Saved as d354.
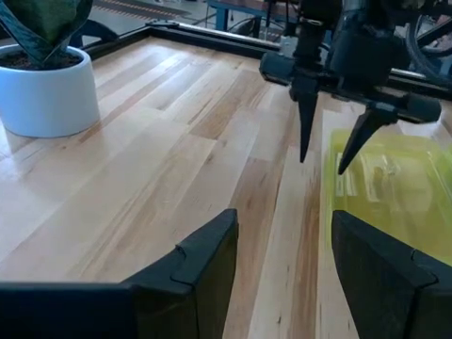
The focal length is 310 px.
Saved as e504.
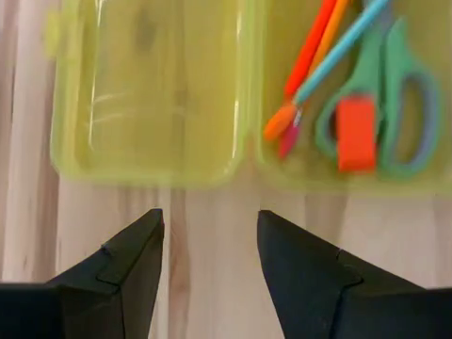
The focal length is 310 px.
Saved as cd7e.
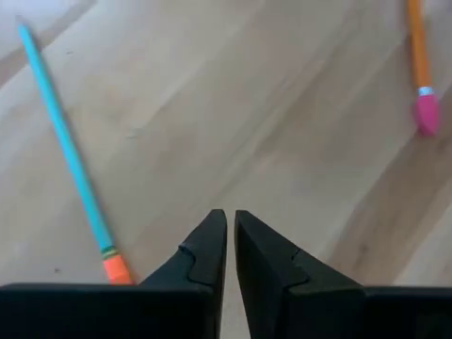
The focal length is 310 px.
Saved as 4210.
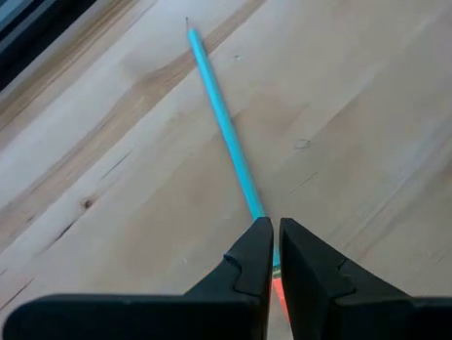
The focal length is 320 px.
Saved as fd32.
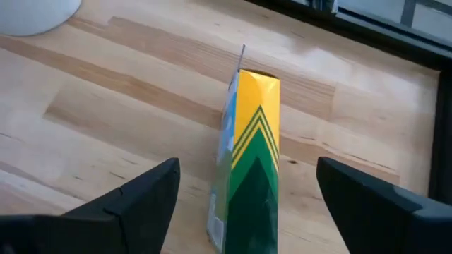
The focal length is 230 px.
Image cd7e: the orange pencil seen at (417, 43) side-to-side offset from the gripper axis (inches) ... 5.3 right
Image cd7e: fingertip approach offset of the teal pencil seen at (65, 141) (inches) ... 3.2
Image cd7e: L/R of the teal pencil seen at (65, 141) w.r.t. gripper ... left
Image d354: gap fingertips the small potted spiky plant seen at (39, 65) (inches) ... 13.4
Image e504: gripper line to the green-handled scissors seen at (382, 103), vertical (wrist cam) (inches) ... 1.2 up
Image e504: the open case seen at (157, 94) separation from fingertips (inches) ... 5.6
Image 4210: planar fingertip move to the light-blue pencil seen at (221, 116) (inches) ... 1.1 left, then 1.0 up
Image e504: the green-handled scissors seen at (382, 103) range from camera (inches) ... 7.6
